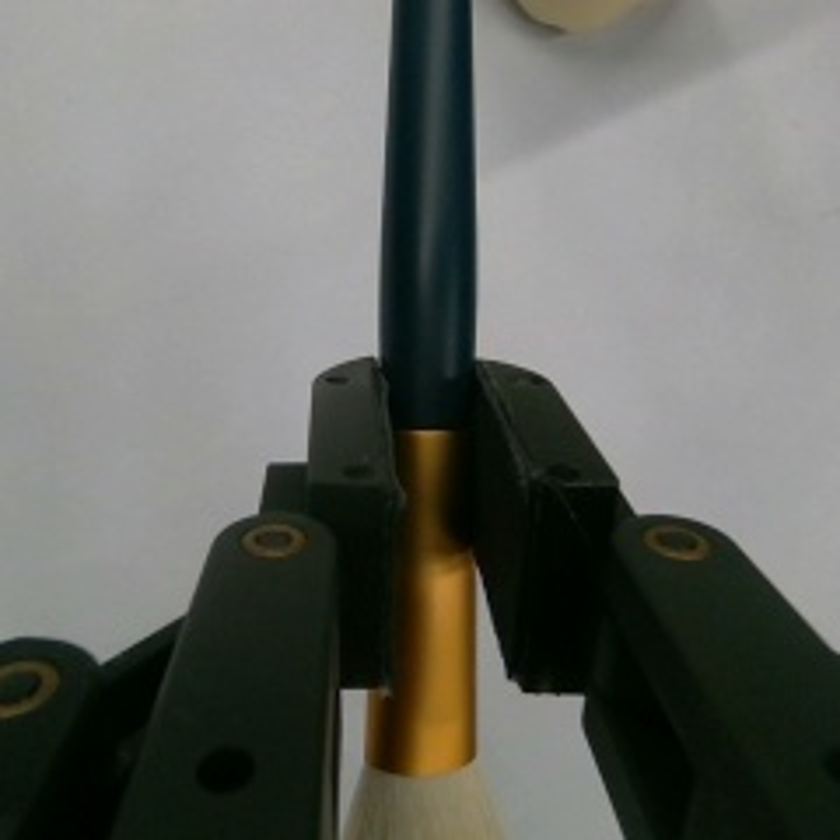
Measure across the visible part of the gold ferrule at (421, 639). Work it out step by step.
Actual span ≈ 4.1 cm
Opposite edges: (421, 432), (421, 775)
Apparent span = 775 - 432 = 343 px
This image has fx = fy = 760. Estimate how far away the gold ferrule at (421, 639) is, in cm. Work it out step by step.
Distance = focal length · actual span / apparent span = 760 · 4.1 / 343 = 9.1 cm
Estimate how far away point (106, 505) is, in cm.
19.0
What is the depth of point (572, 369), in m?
0.227
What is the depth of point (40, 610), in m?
0.183
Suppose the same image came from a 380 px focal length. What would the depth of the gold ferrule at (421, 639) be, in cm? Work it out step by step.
Distance = focal length · actual span / apparent span = 380 · 4.1 / 343 = 4.5 cm
